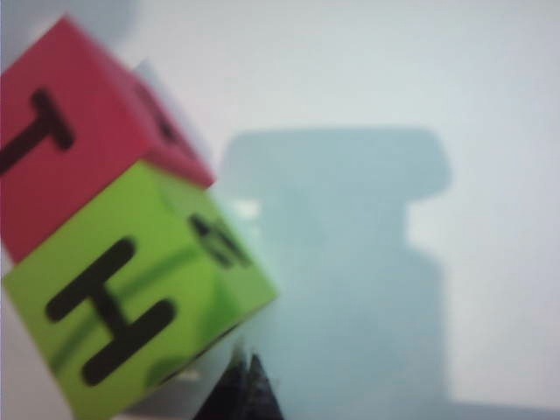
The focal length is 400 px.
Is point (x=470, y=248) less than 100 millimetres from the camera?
nope

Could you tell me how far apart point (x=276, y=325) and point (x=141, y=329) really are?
56 millimetres

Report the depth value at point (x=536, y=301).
132 millimetres

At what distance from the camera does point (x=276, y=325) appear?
146 millimetres

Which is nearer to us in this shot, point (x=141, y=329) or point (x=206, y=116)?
point (x=141, y=329)

